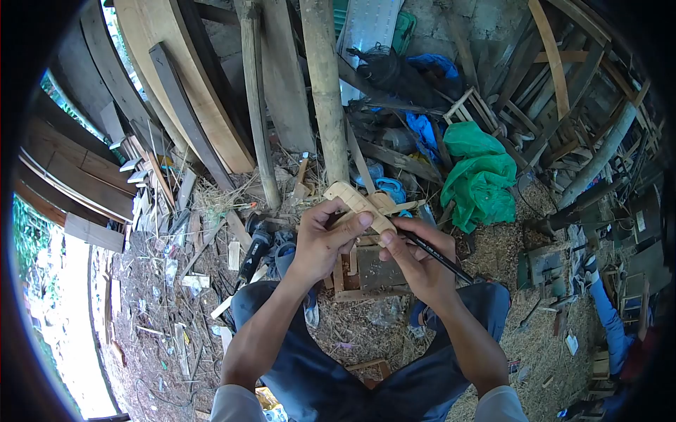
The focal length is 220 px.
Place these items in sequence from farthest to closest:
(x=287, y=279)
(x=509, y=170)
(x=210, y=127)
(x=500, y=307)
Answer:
(x=210, y=127) → (x=509, y=170) → (x=500, y=307) → (x=287, y=279)

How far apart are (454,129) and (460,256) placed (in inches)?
19.59

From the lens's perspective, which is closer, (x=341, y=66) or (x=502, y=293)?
(x=502, y=293)

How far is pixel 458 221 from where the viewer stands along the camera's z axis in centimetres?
69.8

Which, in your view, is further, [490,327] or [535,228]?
[535,228]

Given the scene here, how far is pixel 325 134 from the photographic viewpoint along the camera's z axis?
649 mm

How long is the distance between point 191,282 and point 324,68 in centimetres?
103.5

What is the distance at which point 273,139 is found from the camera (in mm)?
965

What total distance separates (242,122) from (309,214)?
891mm

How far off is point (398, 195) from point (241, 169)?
731 millimetres

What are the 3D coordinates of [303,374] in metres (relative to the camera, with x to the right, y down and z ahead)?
(-0.079, 0.294, 0.320)

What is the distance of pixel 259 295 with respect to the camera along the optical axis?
13.17 inches

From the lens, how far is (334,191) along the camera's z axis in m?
0.227

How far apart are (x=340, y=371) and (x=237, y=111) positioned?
3.500 ft

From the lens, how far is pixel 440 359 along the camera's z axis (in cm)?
31.9

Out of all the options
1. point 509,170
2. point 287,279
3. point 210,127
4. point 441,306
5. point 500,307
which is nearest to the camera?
point 441,306

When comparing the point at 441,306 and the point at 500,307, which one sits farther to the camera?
the point at 500,307

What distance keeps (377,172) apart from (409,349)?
0.707 meters

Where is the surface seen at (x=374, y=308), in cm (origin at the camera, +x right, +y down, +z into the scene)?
(10.7, 34.6, 77.1)

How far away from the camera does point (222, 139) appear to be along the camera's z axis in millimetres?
755

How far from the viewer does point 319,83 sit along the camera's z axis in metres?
0.508

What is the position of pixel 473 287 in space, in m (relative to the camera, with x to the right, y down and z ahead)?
(0.238, 0.132, 0.341)

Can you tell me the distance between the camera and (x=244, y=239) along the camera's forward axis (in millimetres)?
835
